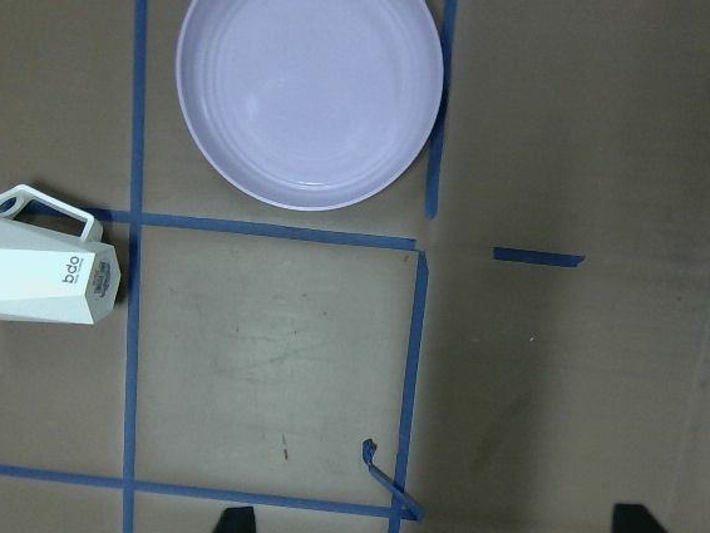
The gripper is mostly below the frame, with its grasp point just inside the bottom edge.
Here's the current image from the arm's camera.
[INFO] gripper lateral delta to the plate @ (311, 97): 75 mm left
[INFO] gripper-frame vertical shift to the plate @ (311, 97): 186 mm up
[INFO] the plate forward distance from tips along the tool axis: 313 mm
